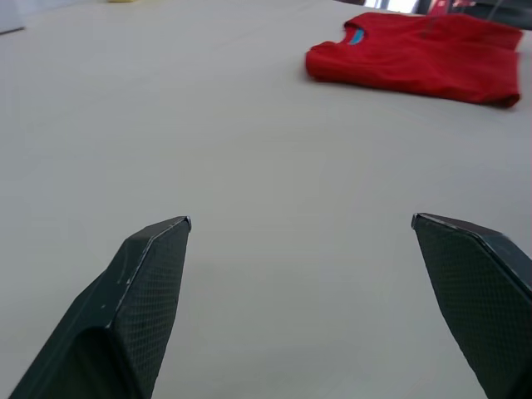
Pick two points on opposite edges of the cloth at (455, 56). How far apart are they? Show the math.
Physical size ≈ 22.8 cm
Opposite edges: (342, 40), (517, 66)
Size in pixels = √((517 - 342)² + (66 - 40)²) = 177 px
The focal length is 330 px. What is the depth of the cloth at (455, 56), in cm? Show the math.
Depth = focal length × physical size / size in pixels = 330 × 22.8 / 177 = 42.5 cm
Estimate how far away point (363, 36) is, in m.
0.509
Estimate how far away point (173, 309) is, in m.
0.083
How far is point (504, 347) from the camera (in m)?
0.062
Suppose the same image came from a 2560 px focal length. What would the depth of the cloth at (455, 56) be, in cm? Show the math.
Depth = focal length × physical size / size in pixels = 2560 × 22.8 / 177 = 329.8 cm
